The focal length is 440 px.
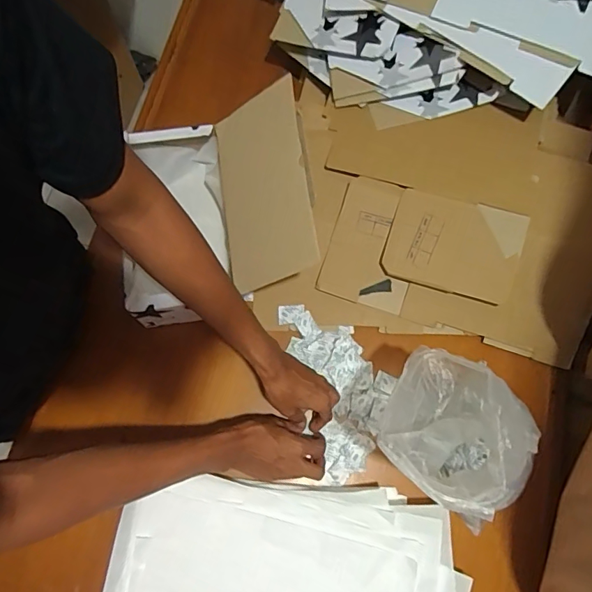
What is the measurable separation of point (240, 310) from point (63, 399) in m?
0.344

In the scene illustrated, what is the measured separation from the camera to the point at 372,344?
691mm

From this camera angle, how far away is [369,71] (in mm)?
683

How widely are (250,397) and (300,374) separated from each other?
129 mm

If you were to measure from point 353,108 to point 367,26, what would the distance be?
12.0 cm

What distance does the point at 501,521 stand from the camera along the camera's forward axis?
0.640 meters

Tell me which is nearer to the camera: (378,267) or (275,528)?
(275,528)

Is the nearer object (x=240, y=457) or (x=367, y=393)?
(x=240, y=457)

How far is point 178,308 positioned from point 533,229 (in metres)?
0.523

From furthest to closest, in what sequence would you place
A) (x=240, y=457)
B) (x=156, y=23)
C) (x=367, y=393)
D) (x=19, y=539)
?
(x=156, y=23)
(x=367, y=393)
(x=240, y=457)
(x=19, y=539)

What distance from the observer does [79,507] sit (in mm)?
410

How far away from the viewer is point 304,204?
1.795 ft

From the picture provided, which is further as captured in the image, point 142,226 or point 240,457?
point 240,457

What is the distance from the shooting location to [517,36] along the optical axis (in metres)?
0.631

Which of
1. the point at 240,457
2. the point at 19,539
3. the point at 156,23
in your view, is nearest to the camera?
the point at 19,539

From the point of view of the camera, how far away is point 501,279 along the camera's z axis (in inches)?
25.97

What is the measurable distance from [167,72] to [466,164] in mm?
573

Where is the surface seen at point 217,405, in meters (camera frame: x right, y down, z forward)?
(-0.116, 0.162, 0.651)

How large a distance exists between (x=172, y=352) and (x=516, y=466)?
474mm

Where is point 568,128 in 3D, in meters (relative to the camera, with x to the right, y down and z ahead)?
(0.424, -0.262, 0.701)

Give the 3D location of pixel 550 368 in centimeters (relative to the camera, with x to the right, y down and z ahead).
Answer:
(38.3, 10.9, 68.4)

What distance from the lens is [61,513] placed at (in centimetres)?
39.9

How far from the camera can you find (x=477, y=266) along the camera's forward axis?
2.163 feet
